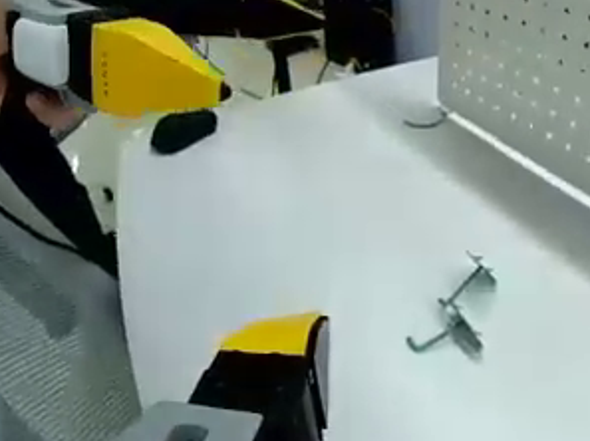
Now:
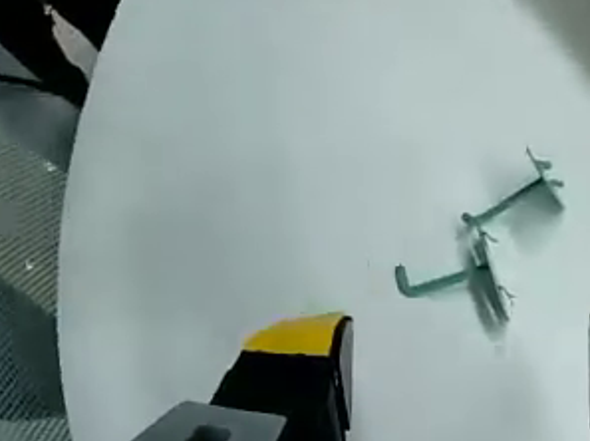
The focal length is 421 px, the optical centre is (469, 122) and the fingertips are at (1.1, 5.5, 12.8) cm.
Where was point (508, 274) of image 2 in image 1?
[474, 327]
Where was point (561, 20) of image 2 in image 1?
[469, 173]
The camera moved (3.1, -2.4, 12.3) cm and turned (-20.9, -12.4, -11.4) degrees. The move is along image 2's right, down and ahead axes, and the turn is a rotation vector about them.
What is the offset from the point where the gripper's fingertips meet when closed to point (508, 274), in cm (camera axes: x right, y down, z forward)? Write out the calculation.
Match in image 1: (474, 327)
Lens distortion: too large to triangulate
Depth ≈ 17.6 cm
Right of the camera ≈ 1.7 cm
Down from the camera ≈ 6.7 cm
From the fingertips = (right, down, depth) − fingertips = (1.7, 6.7, 17.6) − (1.1, 5.5, 12.8) = (0.6, 1.2, 4.8) cm
If I closed now, would that point be between the fingertips? no
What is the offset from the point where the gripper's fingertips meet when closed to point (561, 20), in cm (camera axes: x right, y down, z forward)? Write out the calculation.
Match in image 1: (469, 173)
Lens distortion: small
Without the rotation = (469, 173) rotated by (20.9, 12.4, 11.4) degrees = (568, 25)
Shift in x = 568 − 561 = 7 px, too small to triangulate
Depth ≈ 30.0 cm
Right of the camera ≈ 6.8 cm
Down from the camera ≈ -7.5 cm
From the fingertips = (right, down, depth) − fingertips = (6.8, -7.5, 30.0) − (1.1, 5.5, 12.8) = (5.7, -13.0, 17.2) cm
If I closed now, would that point be between the fingertips? no
